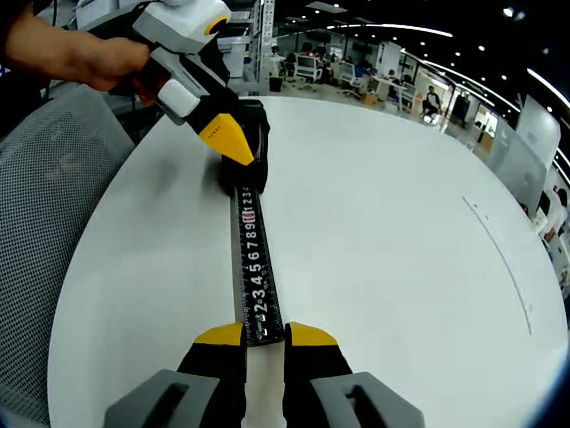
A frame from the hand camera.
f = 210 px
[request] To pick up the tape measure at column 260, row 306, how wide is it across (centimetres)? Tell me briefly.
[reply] Somewhere near 2.2 cm.
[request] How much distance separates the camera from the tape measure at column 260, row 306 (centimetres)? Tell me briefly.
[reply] 11.8 cm.
